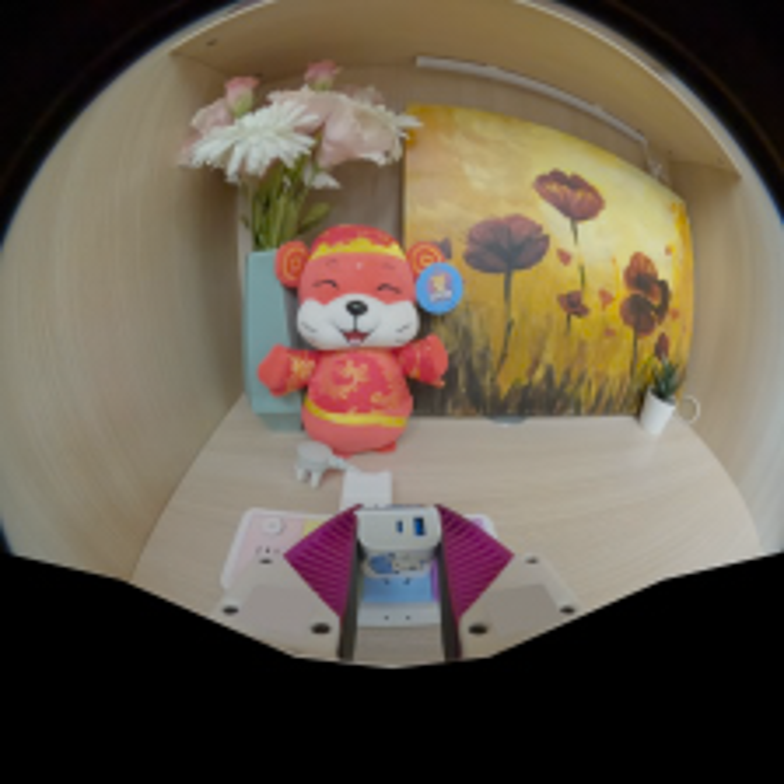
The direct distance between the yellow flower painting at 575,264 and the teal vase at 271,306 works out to 347 mm.
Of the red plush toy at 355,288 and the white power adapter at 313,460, the white power adapter is less tall.
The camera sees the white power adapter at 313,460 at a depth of 258 mm.
